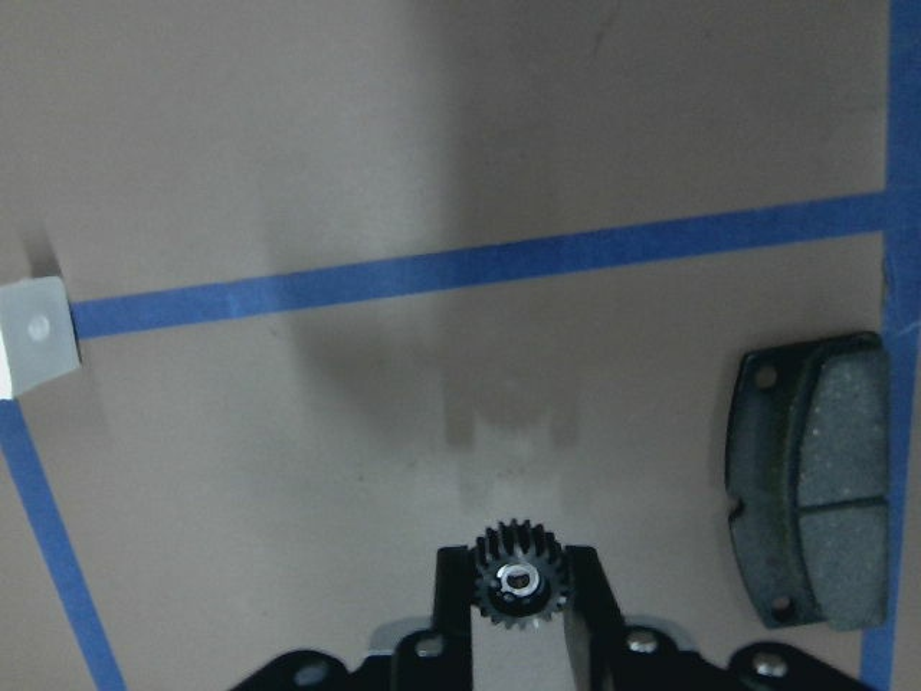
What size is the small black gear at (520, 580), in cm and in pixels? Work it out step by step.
Real size ≈ 2.2 cm
Edges: (517, 521), (523, 626)
Size in pixels = √((523 − 517)² + (626 − 521)²) = 105 px
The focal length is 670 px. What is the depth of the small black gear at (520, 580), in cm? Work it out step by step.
Distance = focal length × real size ÷ size in pixels = 670 × 2.2 ÷ 105 = 14.0 cm
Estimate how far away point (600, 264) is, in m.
0.17
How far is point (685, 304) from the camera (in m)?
0.17
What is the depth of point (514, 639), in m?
0.21
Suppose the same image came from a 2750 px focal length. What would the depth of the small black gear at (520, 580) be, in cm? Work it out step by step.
Distance = focal length × real size ÷ size in pixels = 2750 × 2.2 ÷ 105 = 57.6 cm
